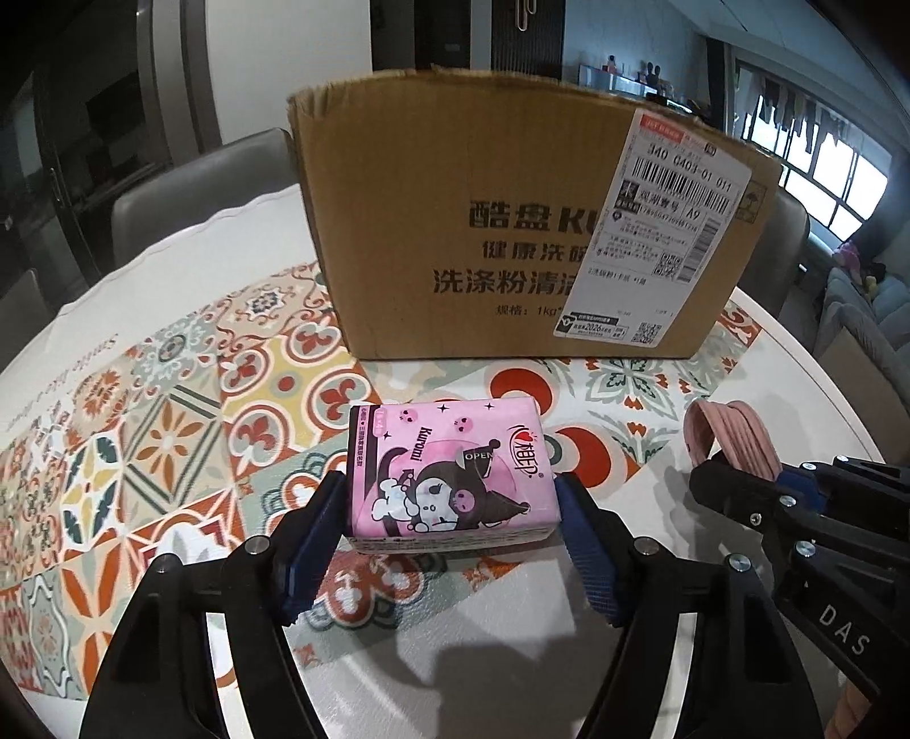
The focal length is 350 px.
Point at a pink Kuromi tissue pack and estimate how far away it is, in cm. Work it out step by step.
Position in the image: (447, 476)
Edges: (348, 481), (551, 470)
Span in pixels = sqrt((551 - 348)**2 + (481 - 470)**2) = 203 px
True span ~ 6.4 cm
Distance from the camera = focal length * true span / span in pixels = 350 * 6.4 / 203 = 11.0 cm
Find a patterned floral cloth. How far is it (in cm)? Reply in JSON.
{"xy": [213, 430], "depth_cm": 16.9}
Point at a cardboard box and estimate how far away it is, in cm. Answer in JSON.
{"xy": [399, 155], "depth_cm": 10.7}
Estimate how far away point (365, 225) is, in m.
0.130
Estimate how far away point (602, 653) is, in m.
0.101
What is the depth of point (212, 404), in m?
0.181
